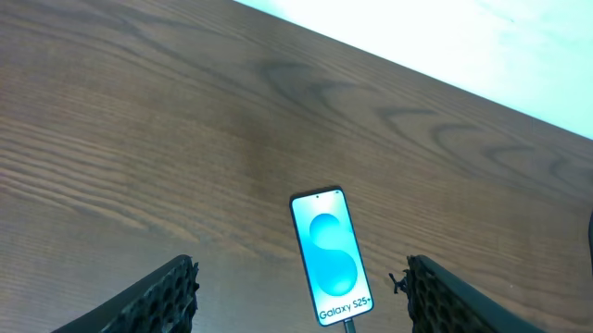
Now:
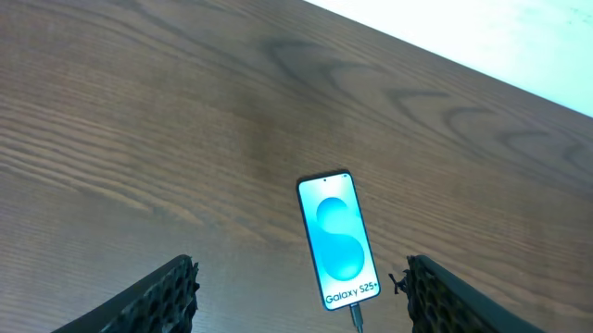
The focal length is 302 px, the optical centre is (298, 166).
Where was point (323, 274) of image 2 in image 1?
[317, 289]
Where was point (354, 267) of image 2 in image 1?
[347, 283]
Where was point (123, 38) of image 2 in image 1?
[122, 61]
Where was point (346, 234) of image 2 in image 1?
[339, 250]
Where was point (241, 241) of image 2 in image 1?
[235, 258]
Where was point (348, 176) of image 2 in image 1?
[340, 192]
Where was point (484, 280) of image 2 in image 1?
hidden
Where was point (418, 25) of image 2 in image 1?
[405, 47]
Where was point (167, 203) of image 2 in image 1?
[162, 221]
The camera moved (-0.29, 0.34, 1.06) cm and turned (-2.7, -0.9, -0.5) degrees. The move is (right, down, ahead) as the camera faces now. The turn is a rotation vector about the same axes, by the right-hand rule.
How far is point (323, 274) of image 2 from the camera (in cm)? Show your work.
In image 1: (317, 289)
Lens distortion: small
Without the rotation = (317, 289) rotated by (2.7, 0.9, 0.5) degrees = (320, 273)
Shift in x = 320 - 323 = -3 px, too small to triangulate
Depth by eye: about 35.6 cm
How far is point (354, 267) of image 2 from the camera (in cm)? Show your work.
In image 1: (347, 283)
Lens distortion: small
Without the rotation = (347, 283) rotated by (2.7, 0.9, 0.5) degrees = (350, 268)
Shift in x = 350 - 354 = -4 px, too small to triangulate
Depth by eye: about 36.5 cm
